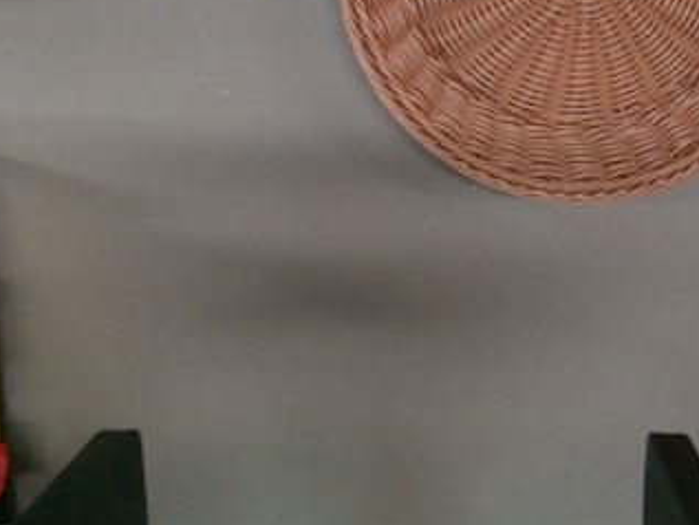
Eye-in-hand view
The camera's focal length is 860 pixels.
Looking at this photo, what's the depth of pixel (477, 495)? It's roughly 66.6 cm from the lens.
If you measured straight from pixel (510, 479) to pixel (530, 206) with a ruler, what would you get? About 21.7 cm, straight-line.
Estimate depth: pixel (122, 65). 58.2 cm from the camera.
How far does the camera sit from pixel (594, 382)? It's 62.1 cm away.
